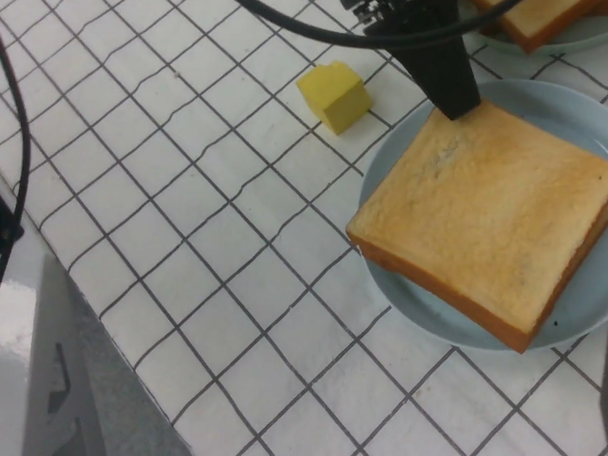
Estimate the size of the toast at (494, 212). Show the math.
Actual span: about 12.3 cm
Opposite edges: (403, 156), (578, 265)
Span in the image = sqrt((578 - 403)^2 + (265 - 156)^2) = 206 px
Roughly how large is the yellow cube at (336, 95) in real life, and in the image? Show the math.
Actual span: about 4.7 cm
Opposite edges: (314, 69), (357, 119)
Span in the image = sqrt((357 - 314)^2 + (119 - 69)^2) = 66 px
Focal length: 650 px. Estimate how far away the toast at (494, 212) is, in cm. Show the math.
Depth = focal length * actual span / span in the image = 650 * 12.3 / 206 = 38.8 cm
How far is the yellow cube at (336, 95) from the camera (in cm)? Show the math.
Depth = focal length * actual span / span in the image = 650 * 4.7 / 66 = 46.3 cm
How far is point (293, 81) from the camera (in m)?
0.51
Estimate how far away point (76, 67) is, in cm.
56.3
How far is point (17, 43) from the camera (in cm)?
59.3
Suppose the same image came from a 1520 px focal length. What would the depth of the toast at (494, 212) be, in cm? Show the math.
Depth = focal length * actual span / span in the image = 1520 * 12.3 / 206 = 90.8 cm
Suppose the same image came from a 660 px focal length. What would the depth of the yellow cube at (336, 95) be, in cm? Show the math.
Depth = focal length * actual span / span in the image = 660 * 4.7 / 66 = 47.0 cm
